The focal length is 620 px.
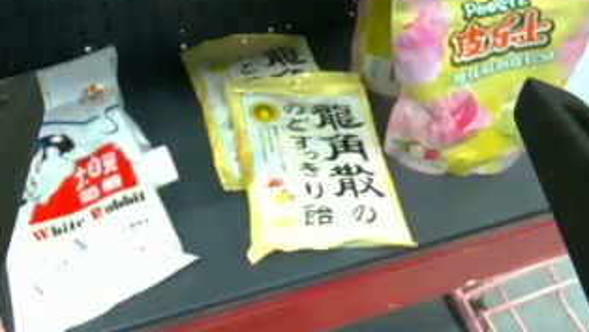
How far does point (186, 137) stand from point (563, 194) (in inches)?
18.42

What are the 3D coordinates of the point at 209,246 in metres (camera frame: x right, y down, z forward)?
(-0.069, 0.064, 0.490)

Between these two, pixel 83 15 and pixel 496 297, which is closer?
pixel 83 15

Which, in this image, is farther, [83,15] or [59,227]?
[83,15]

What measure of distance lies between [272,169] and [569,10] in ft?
0.849

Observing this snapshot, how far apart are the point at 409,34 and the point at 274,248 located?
194 millimetres

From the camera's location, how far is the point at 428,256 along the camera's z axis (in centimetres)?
51.7

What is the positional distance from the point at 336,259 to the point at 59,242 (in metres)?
0.212

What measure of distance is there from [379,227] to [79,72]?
11.40 inches

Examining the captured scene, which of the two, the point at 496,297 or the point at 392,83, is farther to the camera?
the point at 496,297

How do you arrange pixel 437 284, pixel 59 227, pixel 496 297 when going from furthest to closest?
pixel 496 297, pixel 437 284, pixel 59 227

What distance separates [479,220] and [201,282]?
0.238m

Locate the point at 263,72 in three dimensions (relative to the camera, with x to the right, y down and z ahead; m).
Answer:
(-0.031, -0.092, 0.600)

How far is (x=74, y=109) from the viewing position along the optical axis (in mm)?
509

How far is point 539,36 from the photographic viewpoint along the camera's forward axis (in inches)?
19.32

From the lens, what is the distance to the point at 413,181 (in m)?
0.554

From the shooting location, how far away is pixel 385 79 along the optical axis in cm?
59.9

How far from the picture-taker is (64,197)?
46.1 cm

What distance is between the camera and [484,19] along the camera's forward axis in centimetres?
47.7

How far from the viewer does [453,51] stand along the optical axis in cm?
48.7

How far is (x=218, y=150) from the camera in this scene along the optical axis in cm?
54.3

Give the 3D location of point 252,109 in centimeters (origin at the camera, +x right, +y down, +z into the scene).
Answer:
(-3.9, -5.1, 55.3)

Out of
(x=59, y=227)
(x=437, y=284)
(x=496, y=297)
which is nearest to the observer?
(x=59, y=227)
